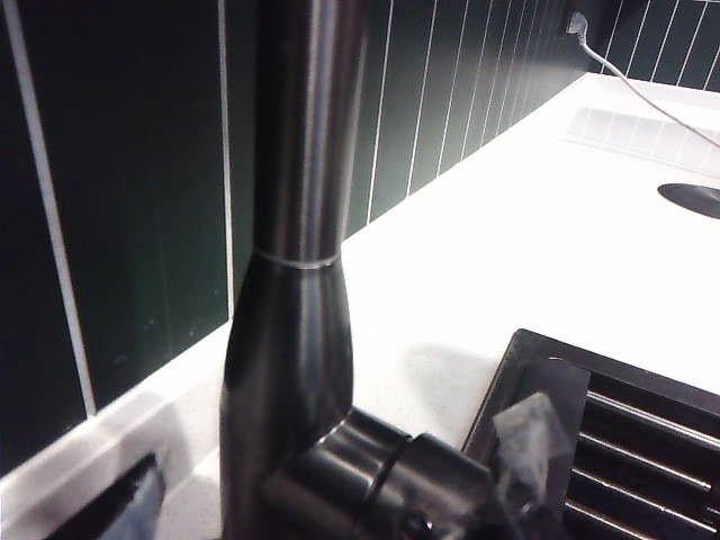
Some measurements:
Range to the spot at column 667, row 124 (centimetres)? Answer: 98.6cm
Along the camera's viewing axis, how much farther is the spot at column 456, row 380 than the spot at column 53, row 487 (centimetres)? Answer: 14.4cm
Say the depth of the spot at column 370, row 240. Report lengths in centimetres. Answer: 35.5cm
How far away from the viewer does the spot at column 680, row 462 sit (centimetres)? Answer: 30.8cm
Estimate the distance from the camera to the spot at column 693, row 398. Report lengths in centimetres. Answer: 31.6cm
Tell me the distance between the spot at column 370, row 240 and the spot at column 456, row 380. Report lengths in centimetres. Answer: 11.2cm
